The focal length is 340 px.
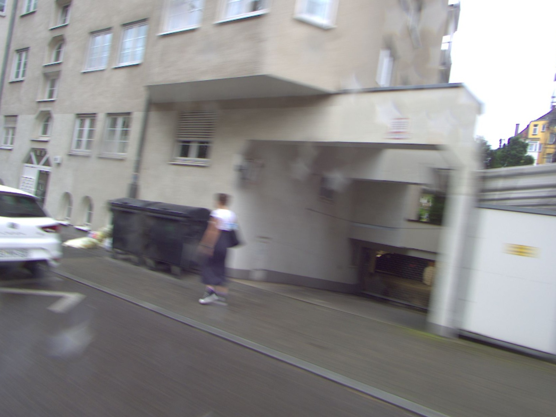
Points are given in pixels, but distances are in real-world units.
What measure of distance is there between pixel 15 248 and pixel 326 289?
34.3 ft

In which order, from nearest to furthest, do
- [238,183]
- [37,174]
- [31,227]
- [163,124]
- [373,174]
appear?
[31,227]
[238,183]
[163,124]
[373,174]
[37,174]

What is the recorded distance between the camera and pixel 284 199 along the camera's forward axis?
9.92 metres

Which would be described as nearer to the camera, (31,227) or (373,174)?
(31,227)

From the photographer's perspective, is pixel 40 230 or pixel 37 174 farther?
pixel 37 174

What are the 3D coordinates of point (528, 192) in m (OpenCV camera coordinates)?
(5.81, -0.35, 8.05)

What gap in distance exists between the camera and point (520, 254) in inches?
201

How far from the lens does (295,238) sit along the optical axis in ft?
35.1

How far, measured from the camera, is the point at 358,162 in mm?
10423

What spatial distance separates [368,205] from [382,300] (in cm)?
473

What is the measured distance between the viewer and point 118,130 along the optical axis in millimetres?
10267

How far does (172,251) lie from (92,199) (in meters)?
5.05

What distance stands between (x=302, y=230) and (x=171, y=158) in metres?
4.59

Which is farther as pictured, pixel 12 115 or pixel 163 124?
pixel 12 115

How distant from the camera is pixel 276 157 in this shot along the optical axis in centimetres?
929

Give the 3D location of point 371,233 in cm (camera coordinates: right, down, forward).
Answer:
(397, 103, 1452)

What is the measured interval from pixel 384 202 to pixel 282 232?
20.4 ft

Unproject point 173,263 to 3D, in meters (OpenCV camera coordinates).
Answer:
(-2.14, 1.08, 6.95)

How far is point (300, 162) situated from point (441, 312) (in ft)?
32.5

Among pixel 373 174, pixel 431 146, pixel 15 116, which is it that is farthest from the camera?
pixel 15 116

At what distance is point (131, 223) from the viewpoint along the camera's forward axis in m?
7.70

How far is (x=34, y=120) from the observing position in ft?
42.4

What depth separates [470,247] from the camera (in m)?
5.80
